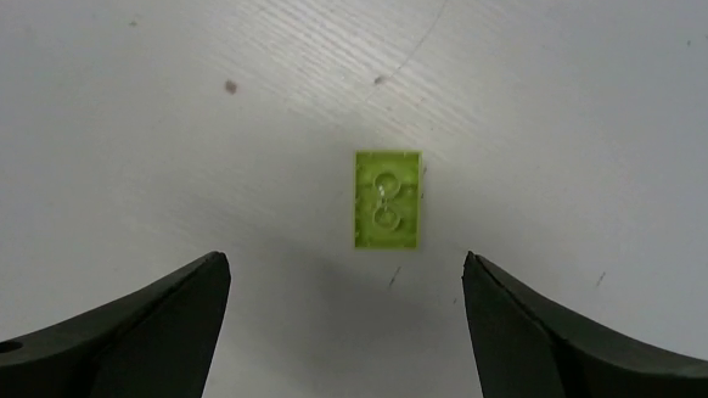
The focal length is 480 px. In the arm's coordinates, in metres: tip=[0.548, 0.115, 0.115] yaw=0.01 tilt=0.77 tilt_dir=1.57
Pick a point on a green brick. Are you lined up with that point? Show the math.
Green brick: at (387, 175)
Going straight down, the gripper lands at: (349, 225)
Gap right in the image ≈ 0.017 m
Gap up in the image ≈ 0.024 m
Image right, in the arm's axes = (cos(yaw), sin(yaw)) = (cos(0.01), sin(0.01)) = (1.000, 0.010)
Image up, in the arm's axes = (-sin(yaw), cos(yaw)) = (-0.010, 1.000)
Move = gap right × image right + gap up × image up = 0.017 × (1.000, 0.010) + 0.024 × (-0.010, 1.000) = (0.017, 0.024) m
Target = tip + move = (0.548, 0.115) + (0.017, 0.024) = (0.565, 0.139) m
Length of the move = √(0.017² + 0.024²) = 0.029 m
Lined up (within 0.02 m)? 0.029 ≥ 0.02, so no
